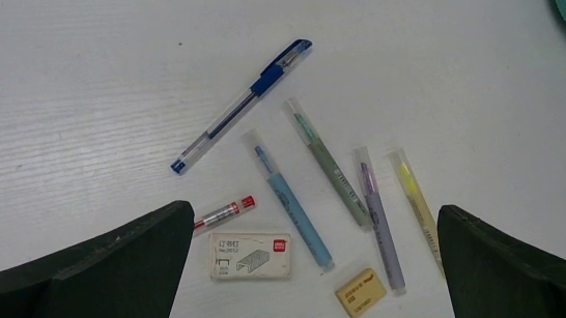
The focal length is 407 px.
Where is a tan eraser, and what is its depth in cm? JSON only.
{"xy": [360, 292], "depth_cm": 29.7}
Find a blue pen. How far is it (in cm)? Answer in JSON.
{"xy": [243, 107], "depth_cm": 30.9}
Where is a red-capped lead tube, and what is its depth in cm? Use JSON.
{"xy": [225, 213], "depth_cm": 28.7}
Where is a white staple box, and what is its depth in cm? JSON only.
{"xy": [249, 253], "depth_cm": 27.7}
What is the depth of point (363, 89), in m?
0.34
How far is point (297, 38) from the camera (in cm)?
33.8
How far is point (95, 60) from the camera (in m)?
0.29
